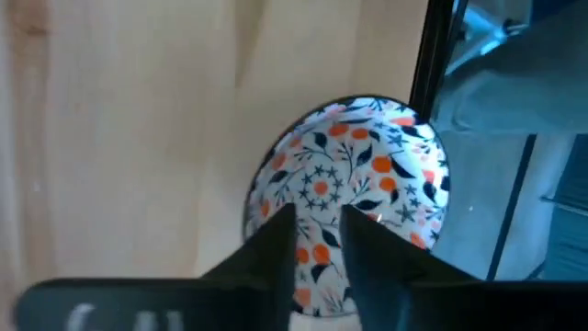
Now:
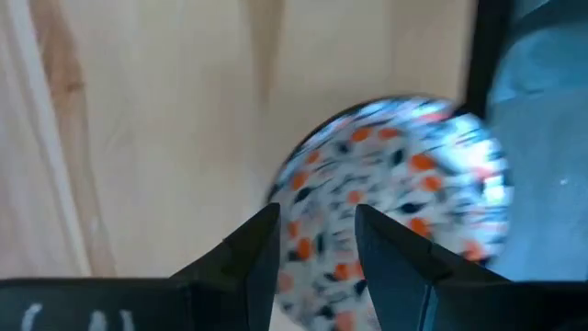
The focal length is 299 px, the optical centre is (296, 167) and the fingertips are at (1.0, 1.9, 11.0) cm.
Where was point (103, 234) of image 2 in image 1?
[44, 202]
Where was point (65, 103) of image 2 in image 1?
[22, 47]
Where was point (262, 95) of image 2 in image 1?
[234, 85]
